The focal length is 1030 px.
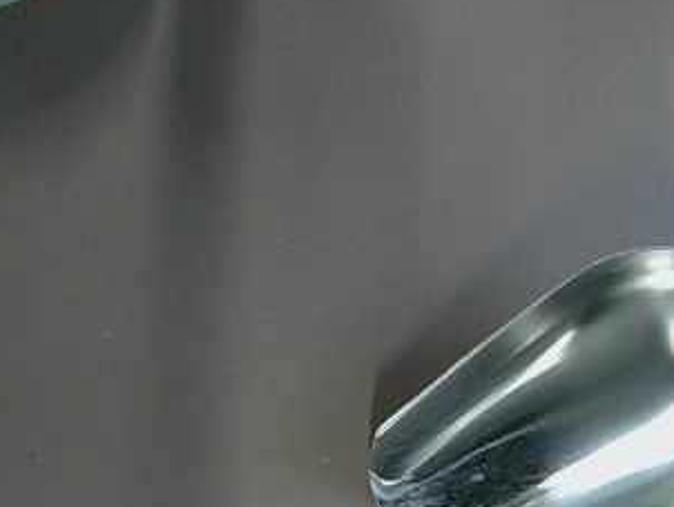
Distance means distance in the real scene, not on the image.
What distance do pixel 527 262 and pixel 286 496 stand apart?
117 mm

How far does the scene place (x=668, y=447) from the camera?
32.9 cm

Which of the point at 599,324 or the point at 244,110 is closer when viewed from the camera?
the point at 599,324

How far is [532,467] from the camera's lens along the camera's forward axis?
0.336m

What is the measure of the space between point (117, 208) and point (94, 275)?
24mm

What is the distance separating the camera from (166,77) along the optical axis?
0.364 m

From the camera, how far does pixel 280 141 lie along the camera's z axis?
36.2 centimetres

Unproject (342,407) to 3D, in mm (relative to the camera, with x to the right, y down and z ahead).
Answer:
(2, 54, 356)

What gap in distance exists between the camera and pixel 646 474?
12.98 inches

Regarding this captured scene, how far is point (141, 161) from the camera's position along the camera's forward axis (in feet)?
1.188

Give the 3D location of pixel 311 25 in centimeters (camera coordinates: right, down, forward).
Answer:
(-0.9, -7.8, 36.5)

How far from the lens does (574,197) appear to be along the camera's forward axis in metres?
0.361

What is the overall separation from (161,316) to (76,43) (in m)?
0.099

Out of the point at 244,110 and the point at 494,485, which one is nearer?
the point at 494,485

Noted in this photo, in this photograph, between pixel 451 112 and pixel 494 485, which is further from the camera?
pixel 451 112

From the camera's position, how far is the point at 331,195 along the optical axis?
1.184 ft

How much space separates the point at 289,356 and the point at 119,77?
0.370 feet

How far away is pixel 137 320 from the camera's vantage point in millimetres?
358

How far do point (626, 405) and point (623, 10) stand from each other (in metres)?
0.138

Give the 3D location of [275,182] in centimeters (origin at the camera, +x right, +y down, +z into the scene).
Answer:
(-2.1, -2.5, 36.1)

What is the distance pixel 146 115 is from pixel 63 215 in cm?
4.5
